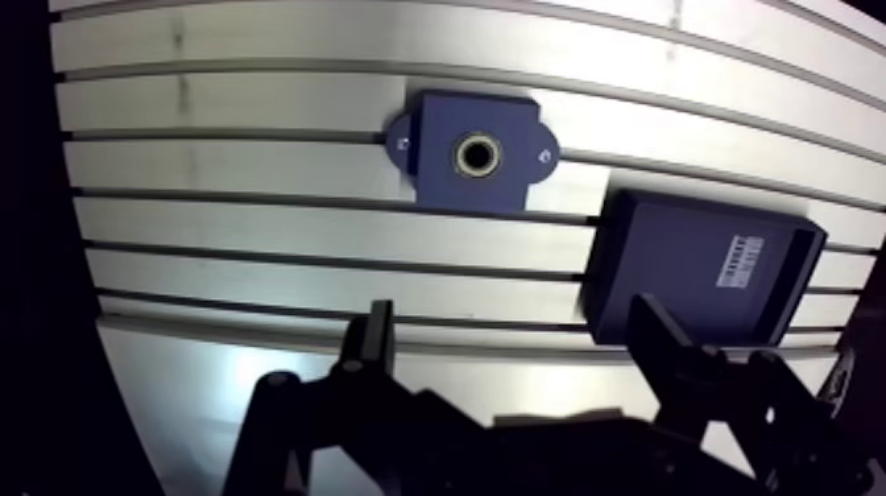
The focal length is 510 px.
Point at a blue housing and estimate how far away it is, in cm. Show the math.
Location: (442, 165)
Edges: (384, 144), (559, 158)
Apparent size = √((559 − 384)² + (158 − 144)²) = 176 px
Actual size ≈ 12.0 cm
Distance from the camera = focal length × actual size ÷ apparent size = 510 × 12.0 ÷ 176 = 34.8 cm
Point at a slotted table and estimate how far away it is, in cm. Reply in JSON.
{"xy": [237, 218], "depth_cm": 37.0}
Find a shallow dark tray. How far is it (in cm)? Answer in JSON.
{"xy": [699, 271], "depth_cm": 38.5}
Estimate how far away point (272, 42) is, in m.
0.307
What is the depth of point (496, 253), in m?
0.384
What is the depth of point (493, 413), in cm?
45.3
